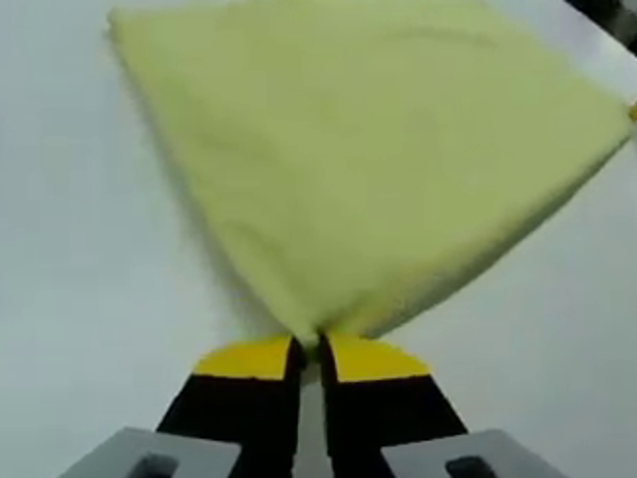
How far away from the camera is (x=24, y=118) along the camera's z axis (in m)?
0.155

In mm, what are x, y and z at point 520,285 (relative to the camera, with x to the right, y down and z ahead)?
(89, 24, 170)

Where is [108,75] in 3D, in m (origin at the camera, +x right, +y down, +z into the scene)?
(-0.110, -0.081, 0.184)

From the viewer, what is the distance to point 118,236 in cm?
14.0

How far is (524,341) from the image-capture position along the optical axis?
6.07 inches

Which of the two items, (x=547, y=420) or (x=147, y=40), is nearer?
(x=547, y=420)

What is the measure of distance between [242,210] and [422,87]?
0.146 m

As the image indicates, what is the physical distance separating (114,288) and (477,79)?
9.98 inches

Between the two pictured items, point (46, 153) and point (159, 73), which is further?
point (159, 73)

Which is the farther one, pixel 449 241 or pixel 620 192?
pixel 620 192

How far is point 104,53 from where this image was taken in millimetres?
193

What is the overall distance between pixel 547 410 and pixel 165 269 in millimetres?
155

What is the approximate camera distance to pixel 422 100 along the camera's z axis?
0.225m

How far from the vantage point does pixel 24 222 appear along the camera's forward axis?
131 mm

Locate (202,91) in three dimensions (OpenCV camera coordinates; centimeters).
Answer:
(-5.6, -7.0, 18.7)

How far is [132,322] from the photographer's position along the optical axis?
125 millimetres

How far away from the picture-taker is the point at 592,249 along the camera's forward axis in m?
0.194

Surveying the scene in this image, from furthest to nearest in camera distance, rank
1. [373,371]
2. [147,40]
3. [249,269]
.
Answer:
[147,40] > [249,269] > [373,371]

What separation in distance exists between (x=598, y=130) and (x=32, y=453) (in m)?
0.386

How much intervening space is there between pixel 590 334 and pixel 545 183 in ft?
0.302

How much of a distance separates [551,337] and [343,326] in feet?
0.316

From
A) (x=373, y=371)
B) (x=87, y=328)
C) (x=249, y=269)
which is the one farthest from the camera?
(x=249, y=269)

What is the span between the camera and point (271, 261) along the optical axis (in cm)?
14.4
